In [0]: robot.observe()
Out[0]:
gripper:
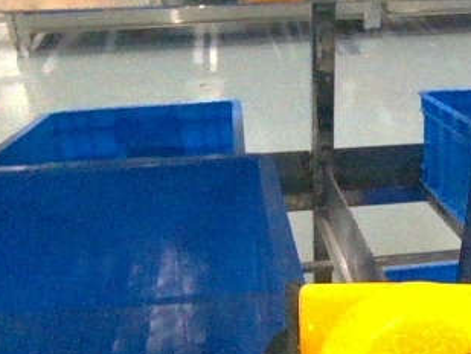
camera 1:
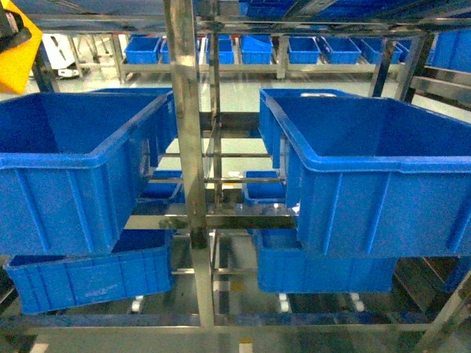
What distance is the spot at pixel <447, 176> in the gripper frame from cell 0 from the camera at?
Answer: About 96.5cm.
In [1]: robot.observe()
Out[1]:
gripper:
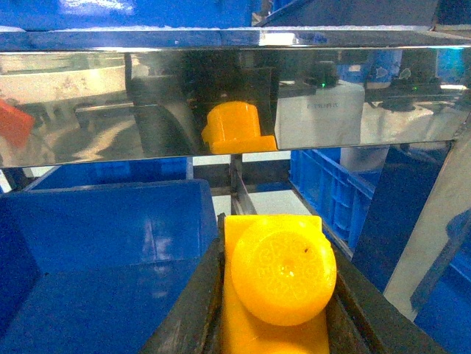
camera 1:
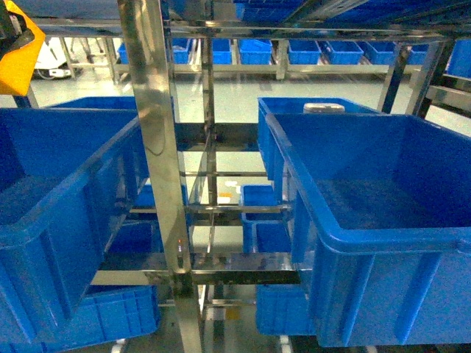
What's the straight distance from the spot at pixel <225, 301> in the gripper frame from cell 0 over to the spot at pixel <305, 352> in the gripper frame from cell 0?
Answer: About 62.6cm.
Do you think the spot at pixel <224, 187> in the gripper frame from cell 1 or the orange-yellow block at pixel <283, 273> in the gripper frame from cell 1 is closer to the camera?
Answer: The orange-yellow block at pixel <283, 273> in the gripper frame from cell 1.
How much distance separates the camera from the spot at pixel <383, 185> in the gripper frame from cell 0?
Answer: About 113.0cm.
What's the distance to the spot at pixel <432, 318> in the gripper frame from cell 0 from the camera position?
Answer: About 6.9cm.
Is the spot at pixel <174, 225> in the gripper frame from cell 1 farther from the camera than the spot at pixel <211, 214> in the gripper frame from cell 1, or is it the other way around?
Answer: The spot at pixel <174, 225> in the gripper frame from cell 1.
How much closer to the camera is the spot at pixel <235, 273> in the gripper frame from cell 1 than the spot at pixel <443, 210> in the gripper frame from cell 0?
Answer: 93.6cm.
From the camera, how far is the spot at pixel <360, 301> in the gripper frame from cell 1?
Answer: About 6.5cm.
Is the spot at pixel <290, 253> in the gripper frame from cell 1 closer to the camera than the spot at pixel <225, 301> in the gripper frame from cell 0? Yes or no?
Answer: Yes.
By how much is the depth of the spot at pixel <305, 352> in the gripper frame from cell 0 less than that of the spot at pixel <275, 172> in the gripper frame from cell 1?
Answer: 95.2cm.
